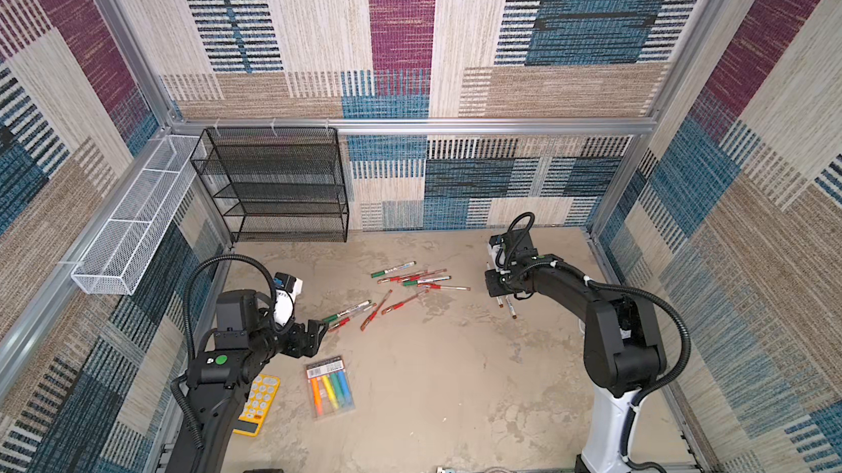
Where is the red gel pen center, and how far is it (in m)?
(414, 296), 1.075 m
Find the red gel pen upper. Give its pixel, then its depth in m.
(380, 281), 1.100 m
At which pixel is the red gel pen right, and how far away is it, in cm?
(430, 286), 108.1 cm
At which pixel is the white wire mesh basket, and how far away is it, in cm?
(116, 262), 71.2 cm
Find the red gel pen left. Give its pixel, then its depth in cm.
(346, 320), 102.1 cm
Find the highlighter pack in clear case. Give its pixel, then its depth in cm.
(330, 387), 89.5 cm
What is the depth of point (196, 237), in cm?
109.6
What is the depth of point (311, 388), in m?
0.902
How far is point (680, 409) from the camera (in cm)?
91.5
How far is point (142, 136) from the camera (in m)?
0.872
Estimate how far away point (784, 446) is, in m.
0.669
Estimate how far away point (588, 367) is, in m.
0.590
